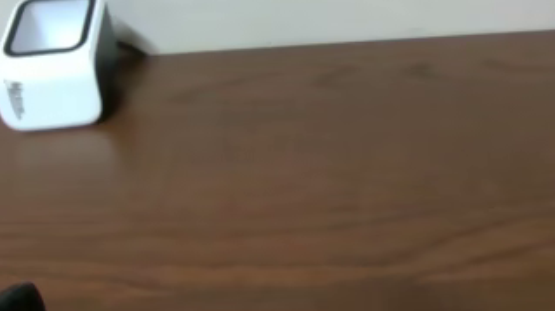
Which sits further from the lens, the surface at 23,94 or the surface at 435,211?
surface at 23,94
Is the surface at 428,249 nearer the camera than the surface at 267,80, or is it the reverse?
surface at 428,249
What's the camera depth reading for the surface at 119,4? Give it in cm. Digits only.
59.2
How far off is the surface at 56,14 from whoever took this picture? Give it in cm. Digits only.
52.4
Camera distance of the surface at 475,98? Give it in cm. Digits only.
47.2
